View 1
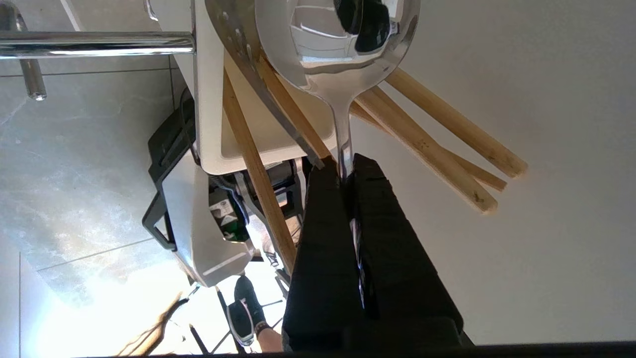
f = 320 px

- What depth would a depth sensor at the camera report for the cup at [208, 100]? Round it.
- about 0.12 m
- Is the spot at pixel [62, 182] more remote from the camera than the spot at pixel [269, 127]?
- yes
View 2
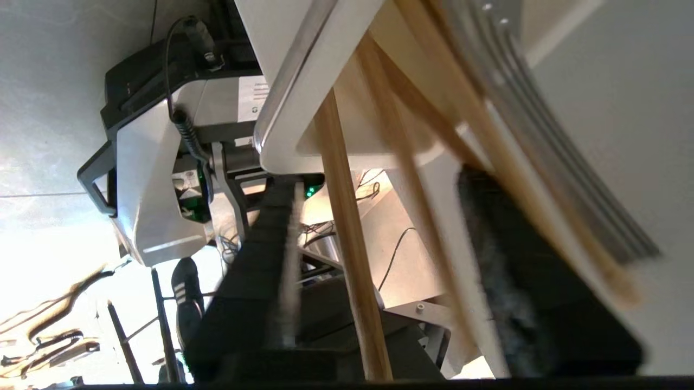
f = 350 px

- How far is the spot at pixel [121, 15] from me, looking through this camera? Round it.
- about 0.61 m
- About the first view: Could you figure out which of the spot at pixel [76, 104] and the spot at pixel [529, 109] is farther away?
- the spot at pixel [76, 104]
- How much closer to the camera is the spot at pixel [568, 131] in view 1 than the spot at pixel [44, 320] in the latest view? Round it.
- 1.32 m
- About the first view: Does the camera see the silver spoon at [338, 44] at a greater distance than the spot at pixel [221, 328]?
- no
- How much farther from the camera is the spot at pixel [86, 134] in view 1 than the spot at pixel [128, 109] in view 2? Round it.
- 0.21 m
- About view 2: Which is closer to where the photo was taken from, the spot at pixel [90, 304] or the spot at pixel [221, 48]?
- the spot at pixel [221, 48]
